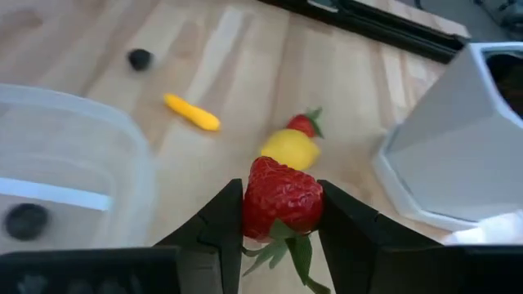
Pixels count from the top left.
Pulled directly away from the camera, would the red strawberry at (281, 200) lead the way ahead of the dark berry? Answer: no
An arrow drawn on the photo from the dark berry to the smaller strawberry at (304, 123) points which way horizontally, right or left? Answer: right
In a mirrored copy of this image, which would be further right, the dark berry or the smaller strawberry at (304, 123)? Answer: the dark berry
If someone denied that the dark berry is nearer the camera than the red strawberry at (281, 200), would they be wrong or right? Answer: right
